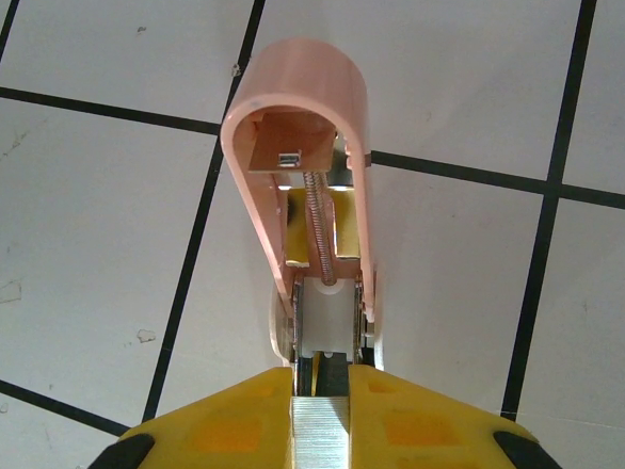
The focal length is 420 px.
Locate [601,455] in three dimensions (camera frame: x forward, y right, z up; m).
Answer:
(0.105, 0.073, -0.056)

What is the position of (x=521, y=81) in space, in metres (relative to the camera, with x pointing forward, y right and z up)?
(0.121, 0.060, 0.044)

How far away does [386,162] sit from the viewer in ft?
0.41

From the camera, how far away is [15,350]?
0.463ft

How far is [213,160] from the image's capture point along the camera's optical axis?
13.6 cm

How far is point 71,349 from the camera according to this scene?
0.14m

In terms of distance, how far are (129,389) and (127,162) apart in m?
0.07

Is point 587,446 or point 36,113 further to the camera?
point 36,113

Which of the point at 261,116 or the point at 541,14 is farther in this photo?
the point at 541,14

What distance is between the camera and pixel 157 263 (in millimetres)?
135

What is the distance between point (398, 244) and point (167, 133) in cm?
8.4

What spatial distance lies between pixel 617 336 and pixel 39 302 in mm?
175

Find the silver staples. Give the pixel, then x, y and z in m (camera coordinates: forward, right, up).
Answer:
(320, 450), at (0.084, 0.002, -0.044)

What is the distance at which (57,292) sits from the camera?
14.1cm

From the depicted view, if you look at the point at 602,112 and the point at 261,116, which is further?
the point at 602,112

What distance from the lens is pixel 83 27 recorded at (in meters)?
0.15

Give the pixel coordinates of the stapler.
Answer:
(309, 178)

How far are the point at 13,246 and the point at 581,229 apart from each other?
0.18m

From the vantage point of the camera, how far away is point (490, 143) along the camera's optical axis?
12.1 cm
